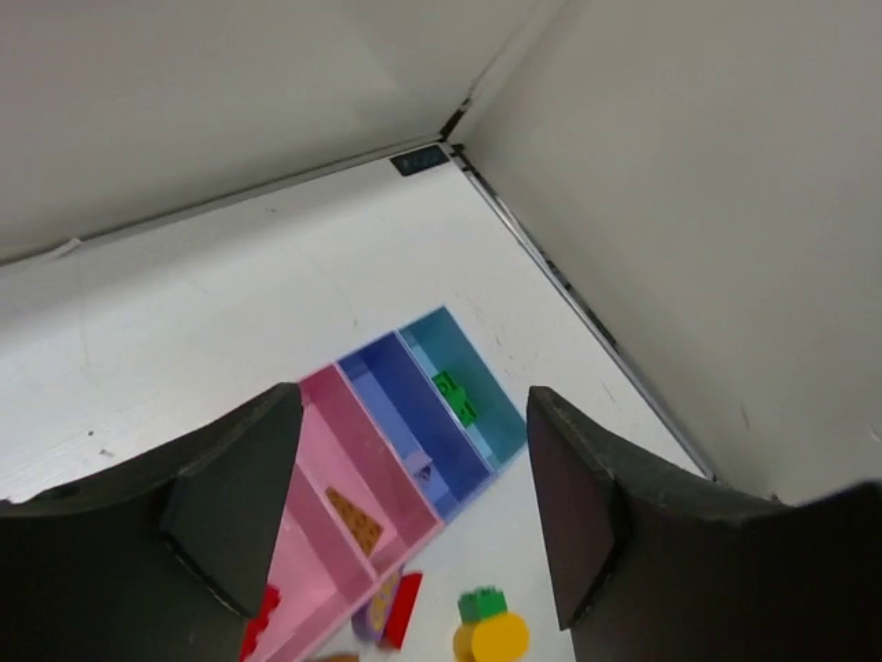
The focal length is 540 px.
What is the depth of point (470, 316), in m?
0.686
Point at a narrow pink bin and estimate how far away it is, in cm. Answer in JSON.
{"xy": [323, 575], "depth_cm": 45.3}
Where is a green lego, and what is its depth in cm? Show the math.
Position in the image: (478, 606)
Endpoints: (460, 611), (503, 597)
Apparent size = sqrt((503 - 460)^2 + (611 - 597)^2) = 45 px
True size ≈ 4.2 cm
Distance from the camera = focal length * true size / apparent size = 540 * 4.2 / 45 = 50.4 cm
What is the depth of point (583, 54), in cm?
72.6
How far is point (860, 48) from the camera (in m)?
0.555
